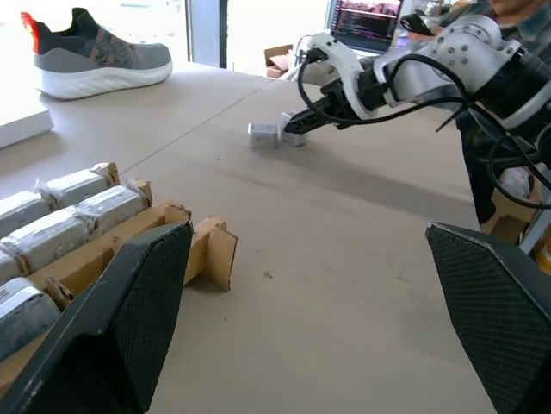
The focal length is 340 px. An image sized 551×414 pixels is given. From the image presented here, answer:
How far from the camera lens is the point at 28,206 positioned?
0.771ft

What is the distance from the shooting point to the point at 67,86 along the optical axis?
510 millimetres

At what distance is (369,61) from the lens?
0.37 metres

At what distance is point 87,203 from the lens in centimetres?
23.8

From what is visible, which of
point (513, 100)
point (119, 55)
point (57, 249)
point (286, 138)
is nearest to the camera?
point (57, 249)

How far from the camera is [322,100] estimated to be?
393 mm

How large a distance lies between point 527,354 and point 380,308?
18.7 centimetres

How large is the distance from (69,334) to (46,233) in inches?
7.37

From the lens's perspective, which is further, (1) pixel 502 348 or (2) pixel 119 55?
(2) pixel 119 55

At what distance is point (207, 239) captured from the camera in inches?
9.53

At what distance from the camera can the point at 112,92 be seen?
1.873 feet

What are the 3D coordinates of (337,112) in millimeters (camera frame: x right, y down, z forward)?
(69, -108, 388)

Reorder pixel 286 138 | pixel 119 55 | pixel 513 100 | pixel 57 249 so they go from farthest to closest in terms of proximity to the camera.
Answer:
pixel 119 55 > pixel 286 138 > pixel 513 100 > pixel 57 249

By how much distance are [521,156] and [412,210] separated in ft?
0.39

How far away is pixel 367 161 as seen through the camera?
42.7cm

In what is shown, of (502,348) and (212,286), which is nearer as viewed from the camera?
(502,348)

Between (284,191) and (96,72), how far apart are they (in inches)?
15.74

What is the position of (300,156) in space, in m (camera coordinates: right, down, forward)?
(0.030, -0.063, 0.425)

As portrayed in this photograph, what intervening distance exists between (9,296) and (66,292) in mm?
26

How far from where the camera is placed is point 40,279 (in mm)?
196

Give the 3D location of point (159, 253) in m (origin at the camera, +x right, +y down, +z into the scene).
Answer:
(-0.027, 0.011, 0.079)

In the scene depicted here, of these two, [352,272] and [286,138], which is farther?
[286,138]

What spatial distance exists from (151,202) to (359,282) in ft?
0.57
